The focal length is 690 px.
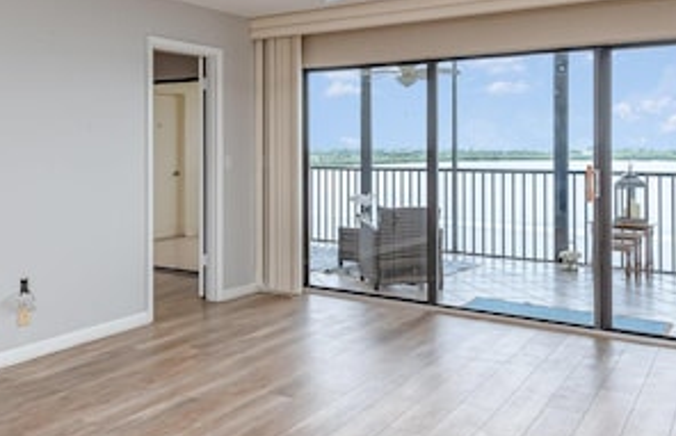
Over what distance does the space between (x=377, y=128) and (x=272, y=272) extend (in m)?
1.59

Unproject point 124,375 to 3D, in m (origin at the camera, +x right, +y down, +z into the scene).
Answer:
(-1.22, 0.88, 3.96)

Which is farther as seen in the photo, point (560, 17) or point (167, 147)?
point (167, 147)

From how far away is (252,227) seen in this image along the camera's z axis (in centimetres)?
622

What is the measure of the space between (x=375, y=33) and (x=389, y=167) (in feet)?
3.72

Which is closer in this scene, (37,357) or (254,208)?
(37,357)

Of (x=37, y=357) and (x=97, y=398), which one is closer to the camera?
(x=97, y=398)

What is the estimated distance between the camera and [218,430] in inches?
128

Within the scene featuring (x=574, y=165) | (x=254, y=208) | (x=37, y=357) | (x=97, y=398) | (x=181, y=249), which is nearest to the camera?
(x=97, y=398)

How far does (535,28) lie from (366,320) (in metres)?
2.47

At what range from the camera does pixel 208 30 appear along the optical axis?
5.52m

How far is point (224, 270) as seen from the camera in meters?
5.92

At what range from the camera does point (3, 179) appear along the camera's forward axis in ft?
13.1

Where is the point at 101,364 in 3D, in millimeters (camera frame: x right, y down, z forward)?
(-1423, 862, 4157)

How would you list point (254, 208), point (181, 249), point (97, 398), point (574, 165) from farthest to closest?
1. point (181, 249)
2. point (254, 208)
3. point (574, 165)
4. point (97, 398)

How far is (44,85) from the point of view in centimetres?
419

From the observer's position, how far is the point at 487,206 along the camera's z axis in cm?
572

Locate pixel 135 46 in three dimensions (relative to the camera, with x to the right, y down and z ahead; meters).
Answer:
(-1.47, -1.24, 4.84)

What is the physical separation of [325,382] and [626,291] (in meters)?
2.60

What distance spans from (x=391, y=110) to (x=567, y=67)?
4.76 feet

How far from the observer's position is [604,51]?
486 cm

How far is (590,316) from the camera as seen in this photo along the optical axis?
16.9 feet

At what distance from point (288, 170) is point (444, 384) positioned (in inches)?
108
